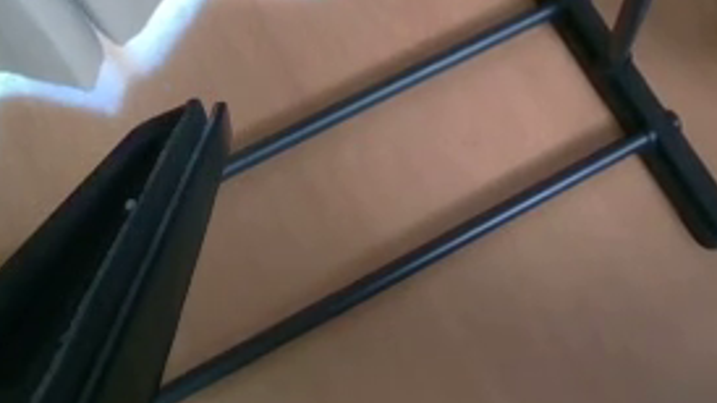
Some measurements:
What's the depth of point (472, 197) in this frame (mm)? A rough figure will do.
809 mm

What's the depth of point (600, 362) in this frame (mm)? A rough figure will do.
745 mm

What's the depth of point (53, 189) in this frame (mm)? A rough figure will do.
857 mm

What's the depth of point (24, 200) in this frame (mm)? A rough figure will do.
858 mm

What's the depth of point (51, 184) in this frame (mm)? A rough figure will do.
858 mm

What's the depth of point (249, 71) in this frame (mm)? A rough figure will do.
878 mm

the depth at point (645, 74) (mm)? A rough figure will do.
832 mm

